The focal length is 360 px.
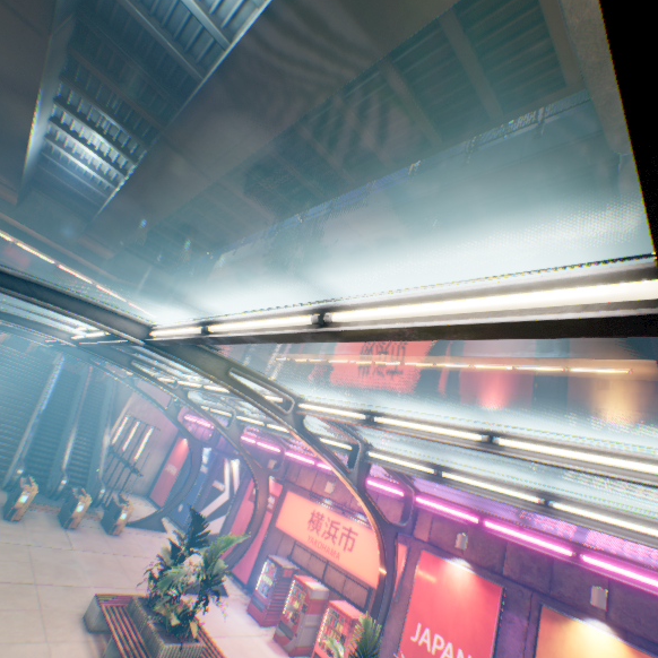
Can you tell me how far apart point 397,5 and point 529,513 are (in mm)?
12683

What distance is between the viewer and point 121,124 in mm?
14683

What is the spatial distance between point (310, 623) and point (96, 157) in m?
21.3

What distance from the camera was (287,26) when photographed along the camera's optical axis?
7941mm

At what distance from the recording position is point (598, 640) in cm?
789

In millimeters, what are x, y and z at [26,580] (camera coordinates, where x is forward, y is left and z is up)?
(10879, 8963, -7482)

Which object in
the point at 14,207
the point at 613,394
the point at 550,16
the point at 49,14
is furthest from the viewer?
the point at 613,394

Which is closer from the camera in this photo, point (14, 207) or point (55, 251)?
point (14, 207)

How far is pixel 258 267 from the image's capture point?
72.8ft

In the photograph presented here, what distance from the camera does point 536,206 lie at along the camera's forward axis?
11299 mm

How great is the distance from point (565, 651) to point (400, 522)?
15.6ft

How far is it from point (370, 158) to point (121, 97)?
9140 mm

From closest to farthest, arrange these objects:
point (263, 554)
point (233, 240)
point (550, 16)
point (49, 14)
point (550, 16) < point (49, 14) < point (263, 554) < point (233, 240)

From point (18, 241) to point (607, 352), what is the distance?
33.8 metres

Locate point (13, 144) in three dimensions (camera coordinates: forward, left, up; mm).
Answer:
(16432, 13695, 8007)

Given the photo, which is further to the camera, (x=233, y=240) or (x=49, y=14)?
(x=233, y=240)

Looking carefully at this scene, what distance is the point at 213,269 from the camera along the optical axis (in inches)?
1109

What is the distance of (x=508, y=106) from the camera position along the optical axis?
937 cm

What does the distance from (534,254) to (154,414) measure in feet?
85.9

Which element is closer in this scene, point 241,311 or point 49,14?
point 49,14

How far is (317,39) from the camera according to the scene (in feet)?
26.0

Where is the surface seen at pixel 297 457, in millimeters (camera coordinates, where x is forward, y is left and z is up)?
(16180, 1377, -5784)

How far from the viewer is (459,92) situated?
376 inches
